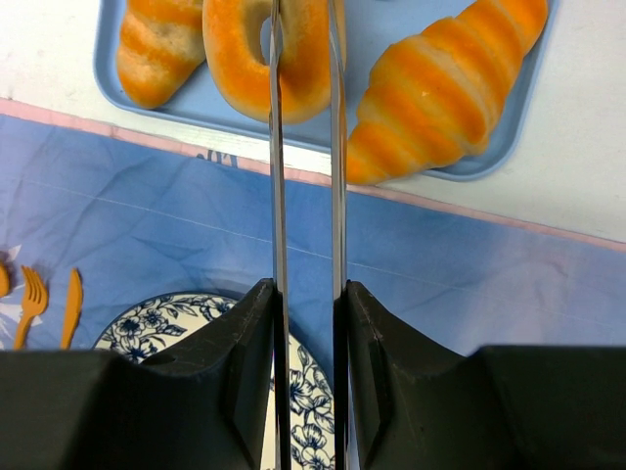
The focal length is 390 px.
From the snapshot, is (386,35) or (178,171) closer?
(386,35)

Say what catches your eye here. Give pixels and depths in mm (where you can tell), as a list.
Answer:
- croissant [439,88]: 202 mm
- striped roll [156,48]: 250 mm
- ring-shaped bread [227,69]
- tray [361,40]: 258 mm

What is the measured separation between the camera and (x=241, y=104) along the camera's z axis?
0.676 feet

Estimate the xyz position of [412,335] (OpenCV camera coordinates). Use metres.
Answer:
(0.023, 0.022, 0.085)

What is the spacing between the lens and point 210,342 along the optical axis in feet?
0.28

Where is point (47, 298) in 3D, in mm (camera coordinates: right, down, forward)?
(-225, 55, 326)

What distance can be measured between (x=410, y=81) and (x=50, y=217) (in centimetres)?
30.1

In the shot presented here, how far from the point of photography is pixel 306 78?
0.19 m

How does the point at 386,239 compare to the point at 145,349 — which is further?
the point at 145,349

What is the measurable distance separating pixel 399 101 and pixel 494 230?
0.11m

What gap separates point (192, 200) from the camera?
0.960 feet

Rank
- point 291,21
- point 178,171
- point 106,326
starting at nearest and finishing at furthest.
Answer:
1. point 291,21
2. point 178,171
3. point 106,326

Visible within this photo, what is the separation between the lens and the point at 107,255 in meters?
0.31

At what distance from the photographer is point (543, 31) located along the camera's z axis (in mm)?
232

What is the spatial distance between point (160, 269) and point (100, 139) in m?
0.11

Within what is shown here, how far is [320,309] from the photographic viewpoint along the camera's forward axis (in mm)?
279

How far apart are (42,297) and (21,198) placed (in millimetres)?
86

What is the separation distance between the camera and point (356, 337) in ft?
0.29
